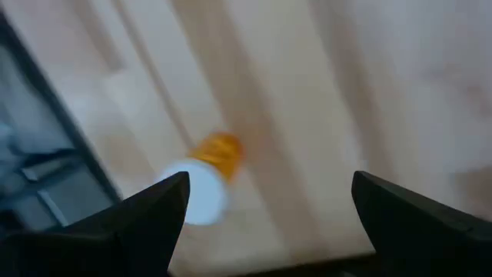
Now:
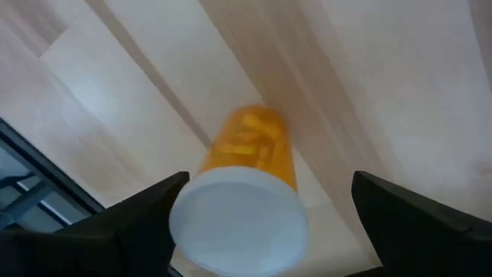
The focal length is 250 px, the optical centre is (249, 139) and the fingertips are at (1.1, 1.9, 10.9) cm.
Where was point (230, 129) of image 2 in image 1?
[206, 145]
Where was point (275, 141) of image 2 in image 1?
[230, 157]
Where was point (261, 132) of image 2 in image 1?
[223, 150]
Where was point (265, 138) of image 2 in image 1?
[225, 154]
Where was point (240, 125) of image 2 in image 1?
[212, 143]
